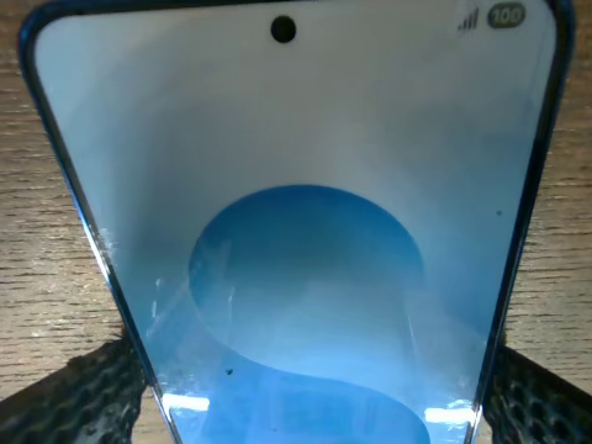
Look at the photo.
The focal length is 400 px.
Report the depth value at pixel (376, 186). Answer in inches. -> approximately 2.4 in
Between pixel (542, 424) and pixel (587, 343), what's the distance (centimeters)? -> approximately 2.9 cm
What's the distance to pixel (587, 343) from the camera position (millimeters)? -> approximately 89 mm
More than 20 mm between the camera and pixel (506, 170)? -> yes
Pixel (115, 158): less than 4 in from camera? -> yes
